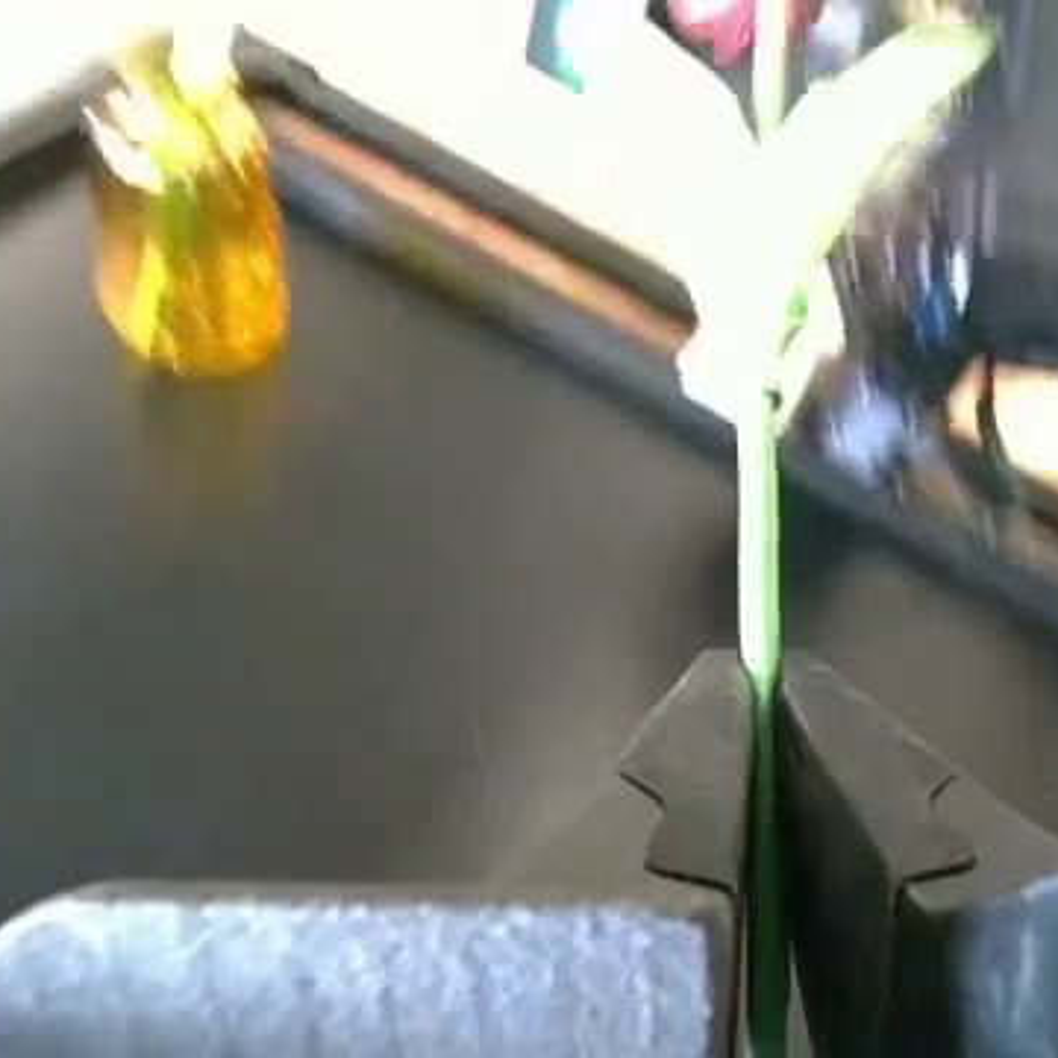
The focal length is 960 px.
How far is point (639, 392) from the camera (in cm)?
43.5
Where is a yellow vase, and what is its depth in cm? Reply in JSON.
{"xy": [186, 263], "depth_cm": 34.1}
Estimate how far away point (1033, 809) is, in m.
0.37
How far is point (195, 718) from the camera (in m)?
0.30
